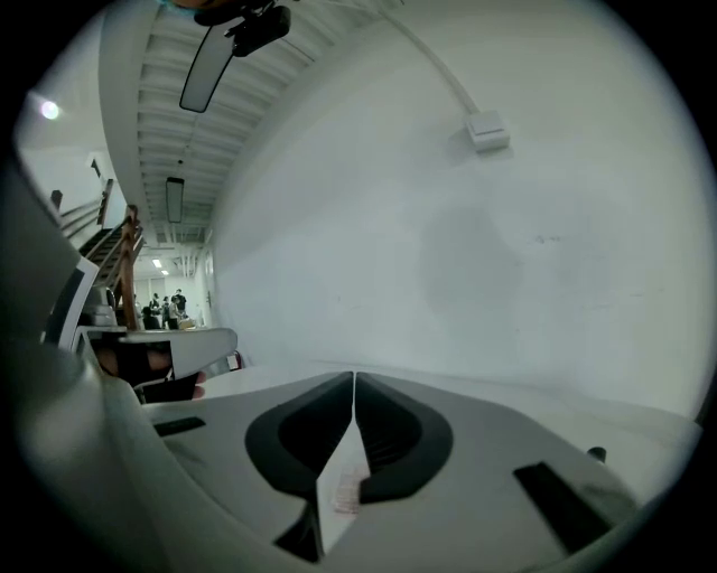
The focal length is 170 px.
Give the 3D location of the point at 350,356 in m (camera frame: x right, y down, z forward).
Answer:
(-0.021, 0.237, 0.531)

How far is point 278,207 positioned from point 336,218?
419 millimetres

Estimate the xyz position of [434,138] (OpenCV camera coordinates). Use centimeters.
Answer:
(19.2, -36.4, 31.4)

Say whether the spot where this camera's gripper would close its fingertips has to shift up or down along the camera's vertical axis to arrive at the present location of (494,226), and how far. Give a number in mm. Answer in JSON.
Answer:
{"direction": "up", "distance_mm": 173}

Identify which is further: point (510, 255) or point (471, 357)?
point (471, 357)

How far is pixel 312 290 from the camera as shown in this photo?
0.626 m

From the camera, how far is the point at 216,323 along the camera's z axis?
1.946 meters

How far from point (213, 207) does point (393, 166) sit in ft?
9.069

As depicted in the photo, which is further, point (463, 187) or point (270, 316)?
point (270, 316)

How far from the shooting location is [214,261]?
1746 millimetres

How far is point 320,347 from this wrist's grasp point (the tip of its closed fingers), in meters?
0.559

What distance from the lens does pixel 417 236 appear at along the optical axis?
0.380 metres

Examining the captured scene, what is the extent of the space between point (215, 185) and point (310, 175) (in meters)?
2.131

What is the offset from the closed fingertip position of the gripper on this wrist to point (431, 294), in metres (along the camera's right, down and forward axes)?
(0.184, -0.030, 0.266)

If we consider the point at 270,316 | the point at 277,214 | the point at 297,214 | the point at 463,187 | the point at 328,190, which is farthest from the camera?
the point at 270,316

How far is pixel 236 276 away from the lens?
46.10 inches

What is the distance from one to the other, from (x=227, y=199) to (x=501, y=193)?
81.37 inches

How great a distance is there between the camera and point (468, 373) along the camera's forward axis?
1.047 feet

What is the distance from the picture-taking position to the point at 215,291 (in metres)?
1.783

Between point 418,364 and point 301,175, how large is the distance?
810 mm

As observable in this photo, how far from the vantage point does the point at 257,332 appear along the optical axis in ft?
3.242

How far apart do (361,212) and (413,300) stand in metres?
0.289

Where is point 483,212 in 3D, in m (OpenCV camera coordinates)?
(0.265, -0.153, 0.286)

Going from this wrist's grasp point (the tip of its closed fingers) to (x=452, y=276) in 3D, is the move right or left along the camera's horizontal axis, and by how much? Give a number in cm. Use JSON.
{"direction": "right", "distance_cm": 21.9}

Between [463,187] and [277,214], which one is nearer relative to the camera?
[463,187]

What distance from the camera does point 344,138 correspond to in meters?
0.474

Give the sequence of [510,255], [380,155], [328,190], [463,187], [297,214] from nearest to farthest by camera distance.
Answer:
1. [510,255]
2. [463,187]
3. [380,155]
4. [328,190]
5. [297,214]
